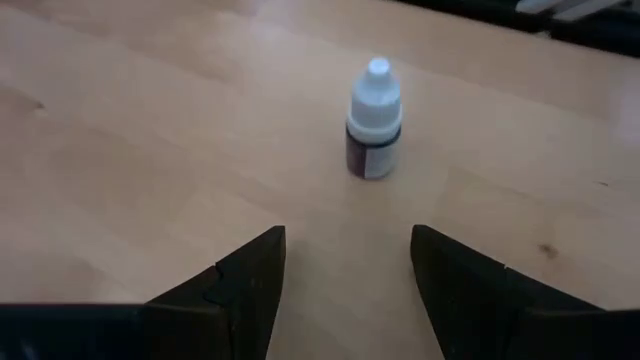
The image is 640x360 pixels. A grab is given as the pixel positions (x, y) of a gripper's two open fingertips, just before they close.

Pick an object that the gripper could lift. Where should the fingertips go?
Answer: [[294, 118], [457, 162]]

